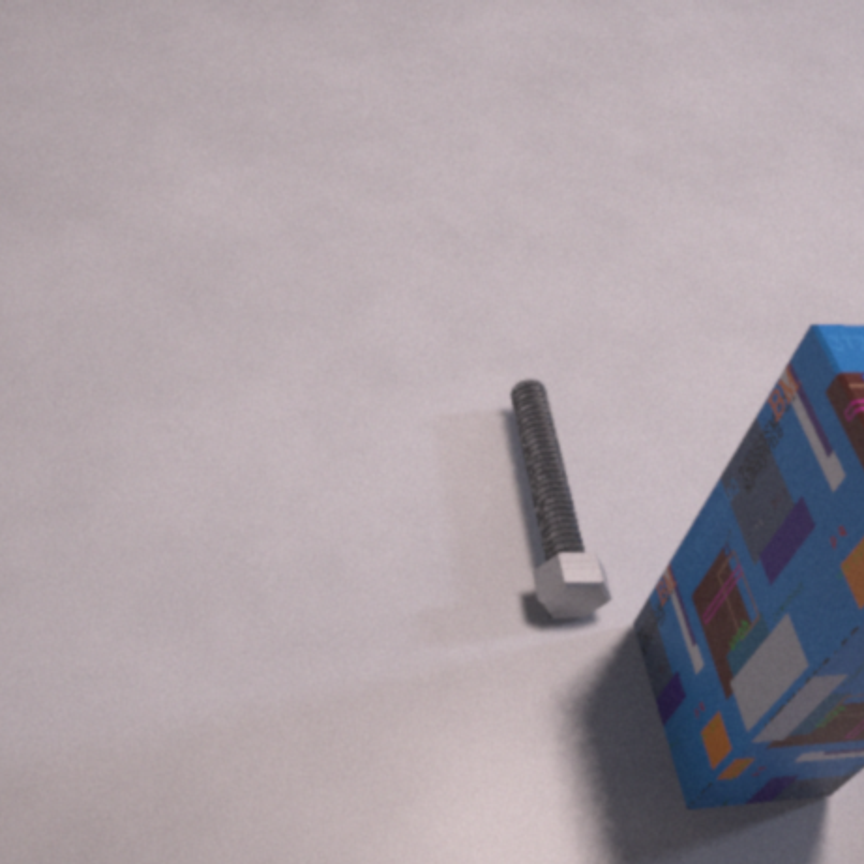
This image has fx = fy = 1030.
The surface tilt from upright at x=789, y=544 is 0 degrees.
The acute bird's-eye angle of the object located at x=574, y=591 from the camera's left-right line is 83 degrees.
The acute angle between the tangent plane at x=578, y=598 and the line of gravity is 0 degrees.
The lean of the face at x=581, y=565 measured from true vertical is 90 degrees.
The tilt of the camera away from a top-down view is 41 degrees.
